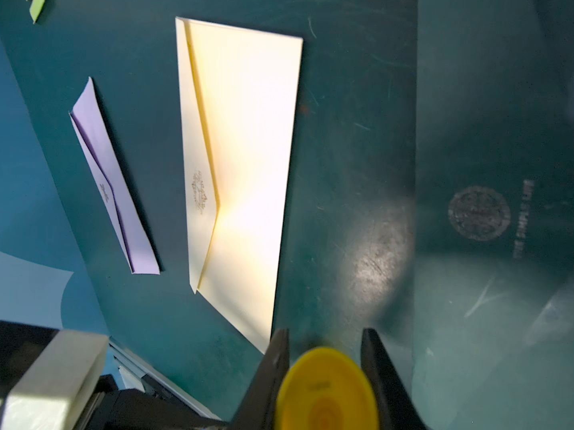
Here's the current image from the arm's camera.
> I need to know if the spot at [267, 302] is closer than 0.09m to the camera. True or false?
False
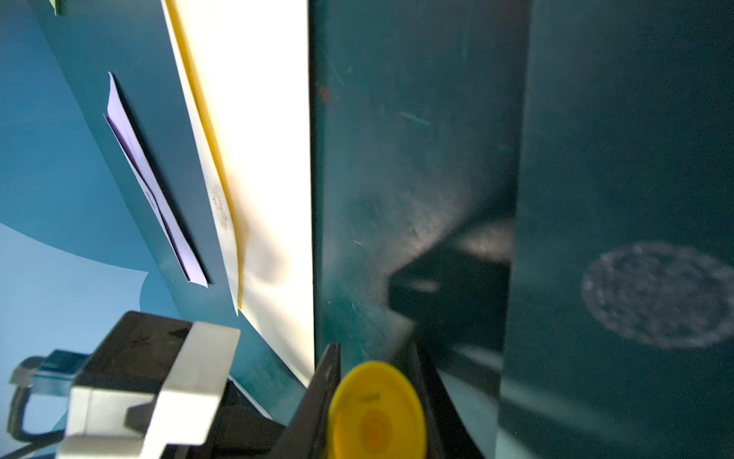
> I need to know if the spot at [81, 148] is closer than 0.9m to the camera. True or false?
True
